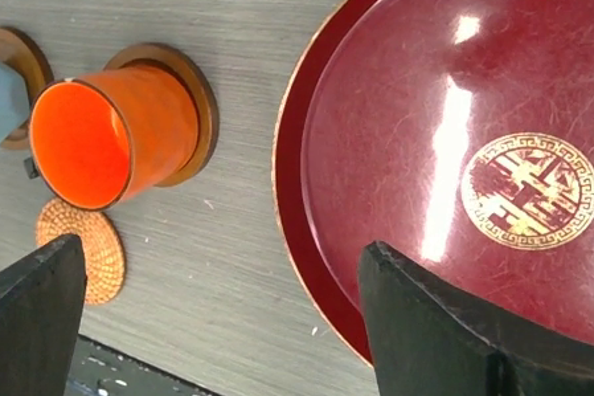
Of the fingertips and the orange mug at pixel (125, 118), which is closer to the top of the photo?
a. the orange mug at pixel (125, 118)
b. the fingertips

a. the orange mug at pixel (125, 118)

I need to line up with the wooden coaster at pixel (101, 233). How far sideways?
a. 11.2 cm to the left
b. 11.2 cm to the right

a. 11.2 cm to the left

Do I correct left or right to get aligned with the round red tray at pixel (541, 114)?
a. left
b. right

b. right

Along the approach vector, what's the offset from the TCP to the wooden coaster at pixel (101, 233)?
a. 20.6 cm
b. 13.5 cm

a. 20.6 cm

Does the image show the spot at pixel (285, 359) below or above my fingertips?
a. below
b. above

a. below

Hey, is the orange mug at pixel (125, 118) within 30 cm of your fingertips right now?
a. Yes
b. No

a. Yes

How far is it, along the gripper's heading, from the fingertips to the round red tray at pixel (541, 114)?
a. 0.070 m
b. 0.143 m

b. 0.143 m

